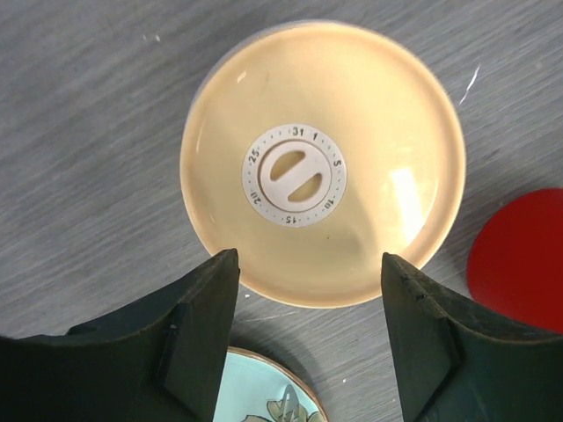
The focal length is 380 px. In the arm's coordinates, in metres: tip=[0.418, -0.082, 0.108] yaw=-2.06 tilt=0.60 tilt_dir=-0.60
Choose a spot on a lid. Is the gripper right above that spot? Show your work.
Lid: pixel (324, 149)
Where the gripper would land: (306, 245)
Gap right in the picture ~ 0.008 m
Gap up in the picture ~ 0.040 m
Picture right, in the arm's axes = (cos(yaw), sin(yaw)) = (cos(-2.06), sin(-2.06)) = (-0.470, -0.883)
Picture up, in the arm's axes = (-sin(yaw), cos(yaw)) = (0.883, -0.470)
Move = gap right * picture right + gap up * picture up = 0.008 * (-0.470, -0.883) + 0.040 * (0.883, -0.470) = (0.032, -0.026) m
New position = tip + move = (0.418, -0.082) + (0.032, -0.026) = (0.450, -0.108) m
Length of the move = sqrt(0.032**2 + (-0.026)**2) = 0.041 m
Lined up (within 0.02 m)? 0.041 >= 0.02, so no
